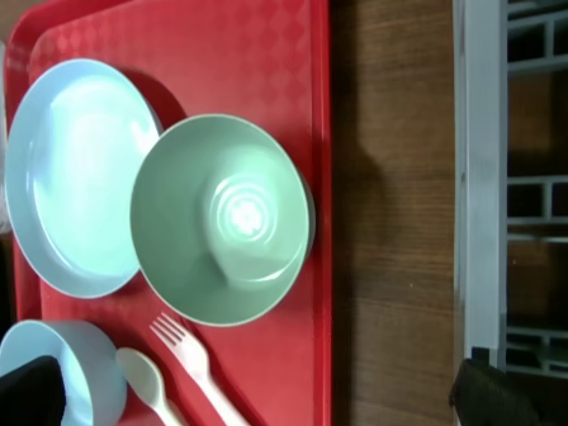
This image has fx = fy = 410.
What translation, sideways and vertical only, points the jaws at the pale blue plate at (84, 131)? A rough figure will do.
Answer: Left 0.15 m and up 0.00 m.
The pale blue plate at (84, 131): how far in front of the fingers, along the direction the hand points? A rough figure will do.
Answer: 0.27 m.
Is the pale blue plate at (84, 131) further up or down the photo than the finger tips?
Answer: Up.
